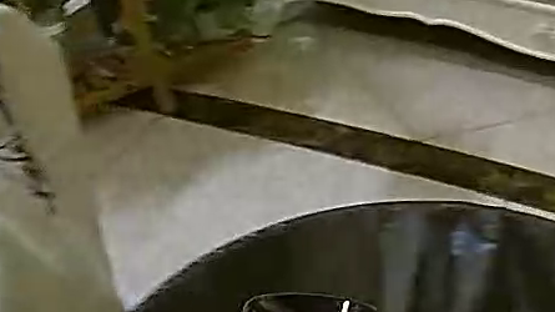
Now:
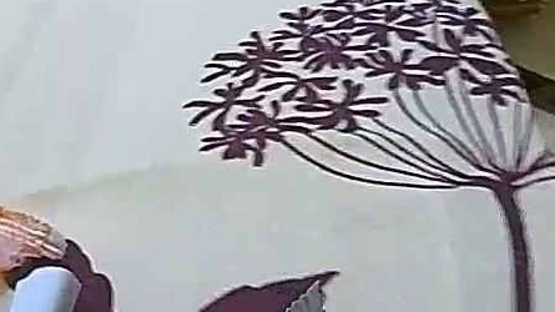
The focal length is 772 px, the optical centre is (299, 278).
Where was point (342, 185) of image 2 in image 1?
out of view
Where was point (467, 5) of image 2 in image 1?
out of view
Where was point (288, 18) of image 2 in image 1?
out of view
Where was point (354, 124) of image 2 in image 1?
out of view
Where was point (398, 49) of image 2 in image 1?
out of view
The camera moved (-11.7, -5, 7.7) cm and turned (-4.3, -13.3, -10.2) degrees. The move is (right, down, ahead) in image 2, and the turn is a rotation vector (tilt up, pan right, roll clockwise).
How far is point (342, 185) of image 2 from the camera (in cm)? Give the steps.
Match in image 1: out of view, so can't triangulate
Depth: about 20.8 cm
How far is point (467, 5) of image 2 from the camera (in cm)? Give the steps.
Match in image 1: out of view, so can't triangulate
Depth: about 27.6 cm
